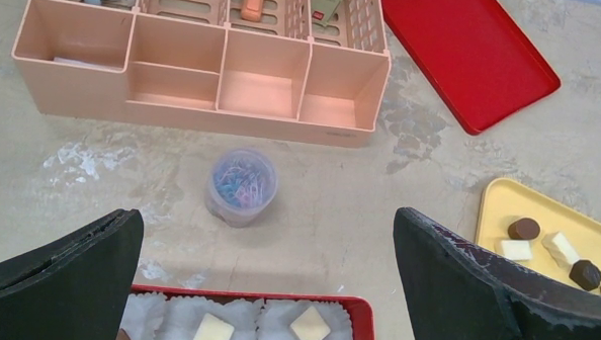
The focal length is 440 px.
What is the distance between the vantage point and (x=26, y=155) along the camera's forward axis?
0.378 m

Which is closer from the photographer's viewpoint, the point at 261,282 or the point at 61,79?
the point at 61,79

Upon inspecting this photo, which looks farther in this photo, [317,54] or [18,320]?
[317,54]

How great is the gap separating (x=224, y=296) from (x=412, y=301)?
255 mm

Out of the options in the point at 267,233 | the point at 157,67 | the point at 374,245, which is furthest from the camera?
the point at 374,245

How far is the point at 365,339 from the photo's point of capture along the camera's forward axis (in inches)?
14.13

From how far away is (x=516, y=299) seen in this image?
0.075 metres

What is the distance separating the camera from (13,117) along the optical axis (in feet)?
1.269

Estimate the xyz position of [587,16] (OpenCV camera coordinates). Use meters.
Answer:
(0.478, -0.255, 0.717)

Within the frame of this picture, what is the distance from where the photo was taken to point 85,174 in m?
0.388

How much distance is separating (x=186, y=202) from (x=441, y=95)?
1.119 ft

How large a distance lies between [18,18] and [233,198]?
296mm

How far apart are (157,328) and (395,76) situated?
38.7 cm

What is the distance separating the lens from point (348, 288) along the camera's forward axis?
0.421 meters

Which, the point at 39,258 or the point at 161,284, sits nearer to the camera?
the point at 39,258

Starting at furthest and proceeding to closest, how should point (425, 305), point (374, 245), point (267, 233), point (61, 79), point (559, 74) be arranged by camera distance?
point (559, 74) > point (374, 245) > point (267, 233) > point (61, 79) > point (425, 305)

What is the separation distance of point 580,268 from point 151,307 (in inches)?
17.82

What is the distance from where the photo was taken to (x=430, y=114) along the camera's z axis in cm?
53.4

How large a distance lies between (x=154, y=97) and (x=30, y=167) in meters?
0.124

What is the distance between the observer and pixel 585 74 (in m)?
0.654

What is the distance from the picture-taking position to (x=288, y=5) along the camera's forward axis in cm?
50.4

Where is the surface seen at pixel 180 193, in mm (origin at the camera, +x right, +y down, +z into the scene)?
(-113, 22, 407)

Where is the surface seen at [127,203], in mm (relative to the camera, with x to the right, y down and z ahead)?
(-156, 30, 389)
